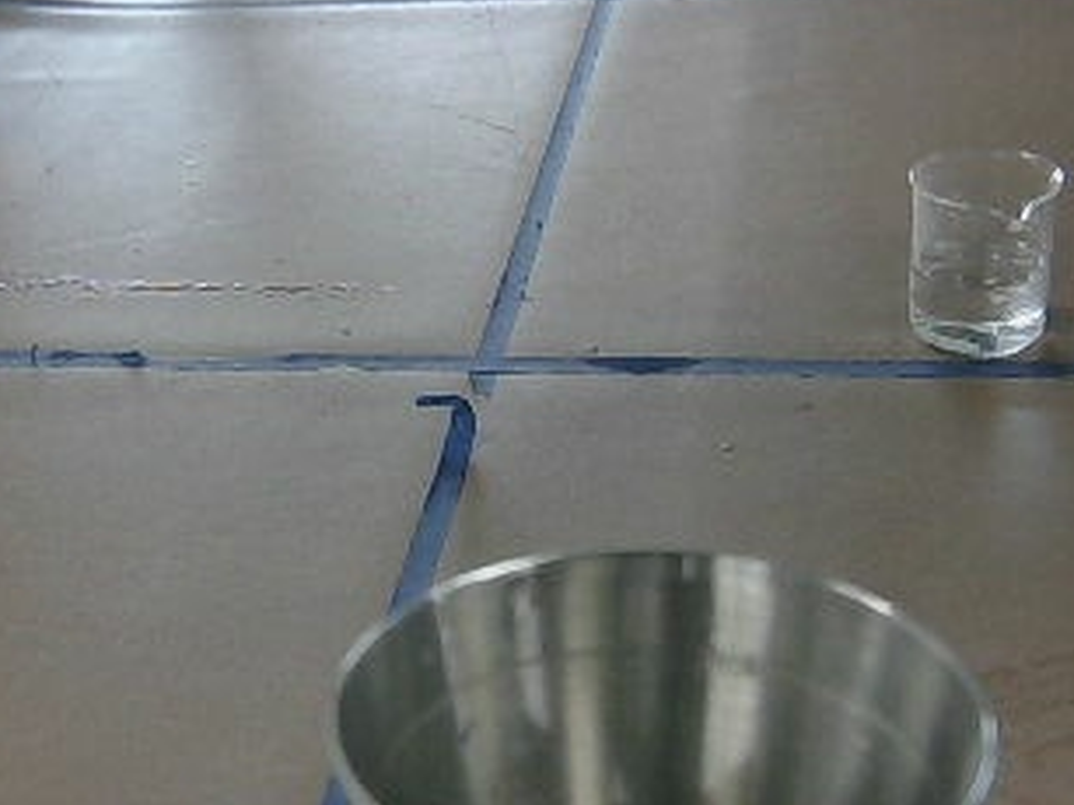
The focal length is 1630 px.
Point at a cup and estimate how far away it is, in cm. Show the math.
Location: (970, 295)
Edges: (911, 255), (1051, 255)
Size in the image = 1051 - 911 = 140 px
Physical size ~ 4.6 cm
Distance = focal length * physical size / size in the image = 1630 * 4.6 / 140 = 53.6 cm
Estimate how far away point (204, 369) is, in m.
0.599
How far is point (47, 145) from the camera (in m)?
0.793
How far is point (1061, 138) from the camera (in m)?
0.707
